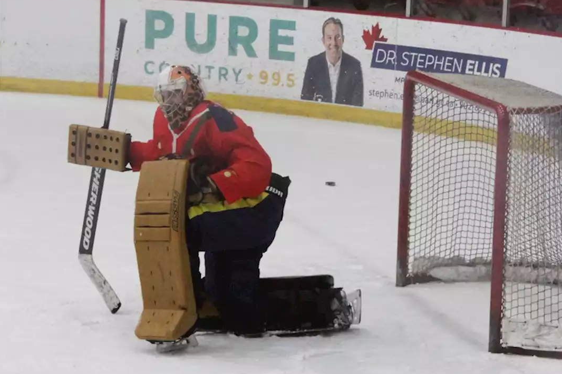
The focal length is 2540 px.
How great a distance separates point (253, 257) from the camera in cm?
867

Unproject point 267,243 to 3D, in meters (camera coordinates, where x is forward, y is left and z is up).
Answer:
(8.63, 0.05, -0.19)

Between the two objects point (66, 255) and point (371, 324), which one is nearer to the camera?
point (371, 324)

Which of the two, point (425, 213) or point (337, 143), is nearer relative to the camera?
point (425, 213)

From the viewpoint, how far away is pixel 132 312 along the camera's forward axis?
9580 mm

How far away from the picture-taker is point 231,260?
867 cm

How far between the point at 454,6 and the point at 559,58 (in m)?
2.20

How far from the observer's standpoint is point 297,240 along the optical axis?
12.4 meters

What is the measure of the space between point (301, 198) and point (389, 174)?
178cm

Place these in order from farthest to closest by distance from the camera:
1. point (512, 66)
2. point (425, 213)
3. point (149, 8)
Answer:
point (149, 8)
point (512, 66)
point (425, 213)

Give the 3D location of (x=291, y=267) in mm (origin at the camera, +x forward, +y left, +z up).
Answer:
(11234, -45, -355)

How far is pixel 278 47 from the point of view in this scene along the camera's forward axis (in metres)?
20.9

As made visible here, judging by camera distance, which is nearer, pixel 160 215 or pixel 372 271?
pixel 160 215

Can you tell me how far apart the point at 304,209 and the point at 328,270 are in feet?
8.86

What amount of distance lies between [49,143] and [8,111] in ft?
9.03

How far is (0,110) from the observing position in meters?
20.4

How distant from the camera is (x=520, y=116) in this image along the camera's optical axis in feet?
30.3

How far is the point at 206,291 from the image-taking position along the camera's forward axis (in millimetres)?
9040

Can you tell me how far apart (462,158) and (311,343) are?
5556 mm

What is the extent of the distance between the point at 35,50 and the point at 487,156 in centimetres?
927

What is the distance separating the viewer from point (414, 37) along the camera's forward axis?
19.4m

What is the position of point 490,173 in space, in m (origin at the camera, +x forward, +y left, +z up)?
(13.81, -1.14, 0.07)

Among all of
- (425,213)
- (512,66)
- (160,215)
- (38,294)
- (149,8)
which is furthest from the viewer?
(149,8)
